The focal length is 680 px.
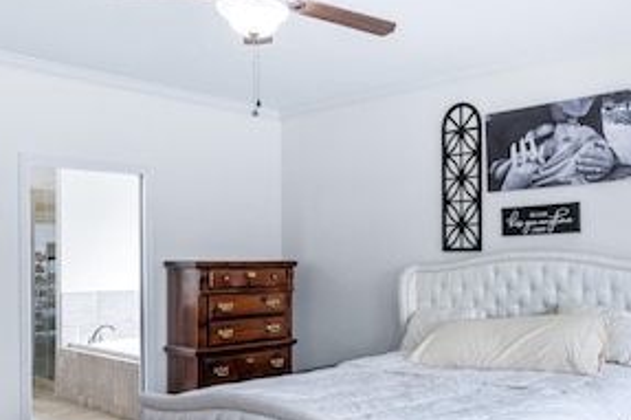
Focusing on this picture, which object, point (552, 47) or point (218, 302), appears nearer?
point (552, 47)

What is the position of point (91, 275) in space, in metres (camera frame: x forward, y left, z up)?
(7.95, 2.34, -0.75)

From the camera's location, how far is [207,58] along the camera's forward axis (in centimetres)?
478

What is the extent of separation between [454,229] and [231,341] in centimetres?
181

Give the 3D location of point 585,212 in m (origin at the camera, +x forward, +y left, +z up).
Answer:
(3.98, -1.67, 0.00)

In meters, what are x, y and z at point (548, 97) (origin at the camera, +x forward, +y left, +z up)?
(4.22, -1.50, 0.72)

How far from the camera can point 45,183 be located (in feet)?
27.5

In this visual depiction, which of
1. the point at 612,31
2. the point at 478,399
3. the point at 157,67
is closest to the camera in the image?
the point at 478,399

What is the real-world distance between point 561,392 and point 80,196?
6372 millimetres

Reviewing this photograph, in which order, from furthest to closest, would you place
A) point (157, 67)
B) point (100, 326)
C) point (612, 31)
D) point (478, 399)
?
point (100, 326) → point (157, 67) → point (612, 31) → point (478, 399)

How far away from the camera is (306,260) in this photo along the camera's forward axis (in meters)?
5.93

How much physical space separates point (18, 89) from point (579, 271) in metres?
3.79

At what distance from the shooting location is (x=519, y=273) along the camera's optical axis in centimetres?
416

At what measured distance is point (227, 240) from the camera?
589cm

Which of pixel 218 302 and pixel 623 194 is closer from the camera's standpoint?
pixel 623 194

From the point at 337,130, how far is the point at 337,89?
45cm

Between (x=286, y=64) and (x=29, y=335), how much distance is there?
8.17ft

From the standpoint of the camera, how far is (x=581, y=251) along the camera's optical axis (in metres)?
3.97

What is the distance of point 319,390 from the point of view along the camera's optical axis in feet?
10.1

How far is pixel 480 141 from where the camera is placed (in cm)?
459

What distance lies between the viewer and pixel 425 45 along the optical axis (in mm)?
4201

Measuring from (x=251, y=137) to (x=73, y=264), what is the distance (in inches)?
116

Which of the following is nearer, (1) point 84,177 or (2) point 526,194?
(2) point 526,194
